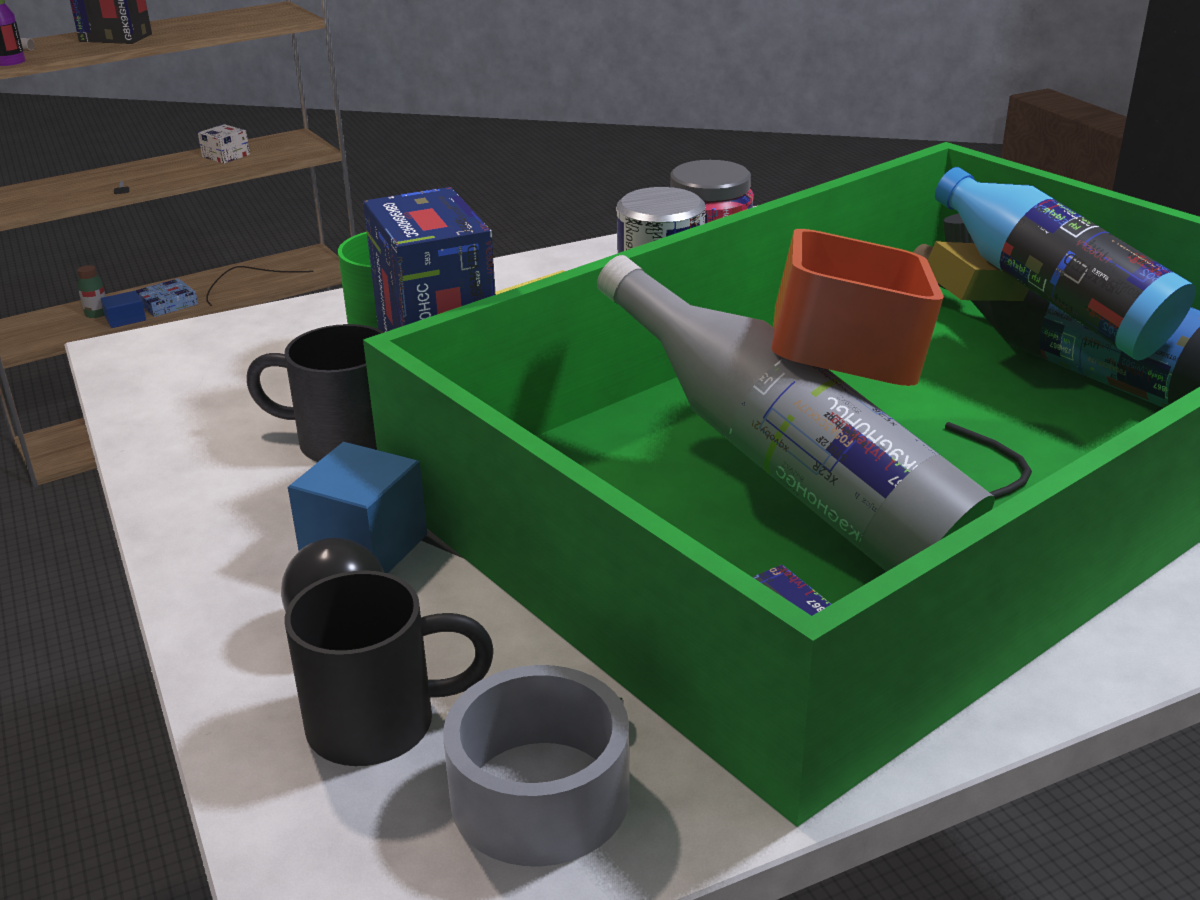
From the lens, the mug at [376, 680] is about 667 millimetres away.
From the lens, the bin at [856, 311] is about 792 millimetres away.
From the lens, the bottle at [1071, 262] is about 929 millimetres away.
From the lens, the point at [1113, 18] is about 3571 millimetres away.
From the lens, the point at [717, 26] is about 3818 millimetres away.
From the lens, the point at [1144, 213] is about 1032 millimetres away.
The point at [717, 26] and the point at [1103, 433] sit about 3107 millimetres from each other.
